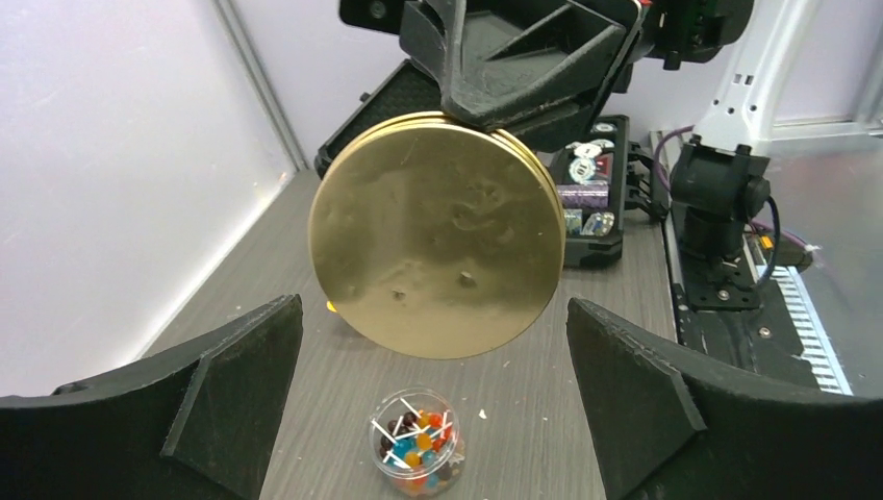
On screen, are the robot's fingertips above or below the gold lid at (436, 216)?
Below.
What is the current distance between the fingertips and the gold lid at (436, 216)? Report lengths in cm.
Approximately 3 cm.
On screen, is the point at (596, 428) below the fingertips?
Yes.
